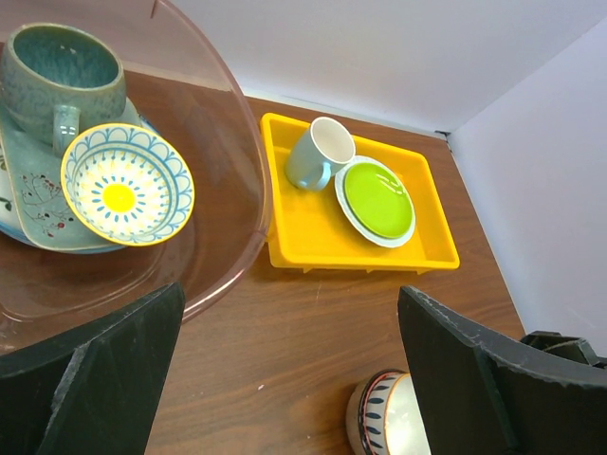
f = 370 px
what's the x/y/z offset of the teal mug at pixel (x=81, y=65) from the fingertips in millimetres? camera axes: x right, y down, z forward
(-239, -202, 246)
